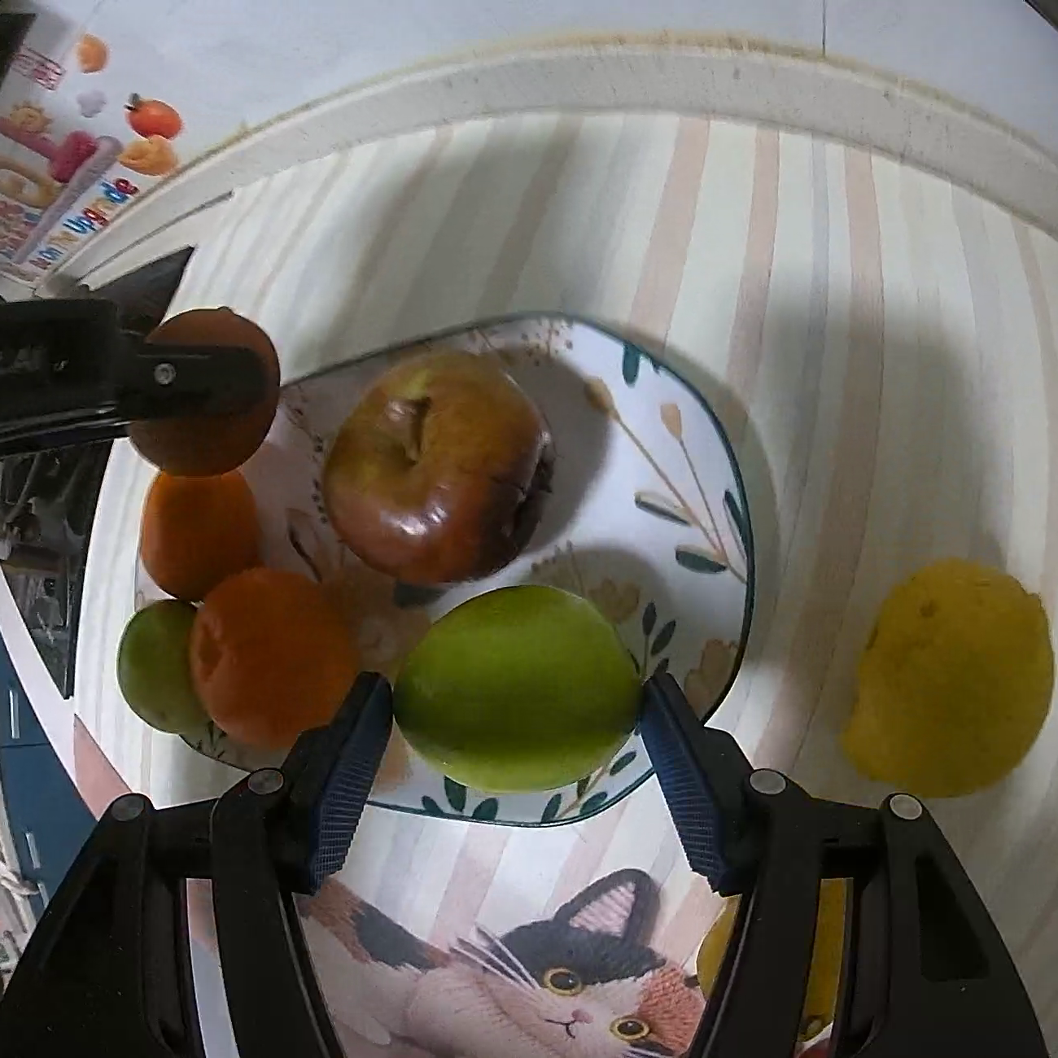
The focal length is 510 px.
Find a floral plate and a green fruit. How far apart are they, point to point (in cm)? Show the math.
Floral plate: at (646, 531), depth ≈ 14.3 cm
Green fruit: at (519, 692), depth ≈ 10.0 cm
Difference in the image plane ≈ 5.1 cm
Depth difference = 14.3 - 10.0 = 4.3 cm
Total distance = sqrt(difference in the image plane^2 + depth difference^2) = sqrt(5.1^2 + 4.3^2) = 6.7 cm
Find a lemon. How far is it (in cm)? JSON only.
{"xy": [926, 721], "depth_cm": 7.8}
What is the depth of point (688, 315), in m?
0.155
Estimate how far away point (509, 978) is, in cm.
14.7
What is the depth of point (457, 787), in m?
0.141
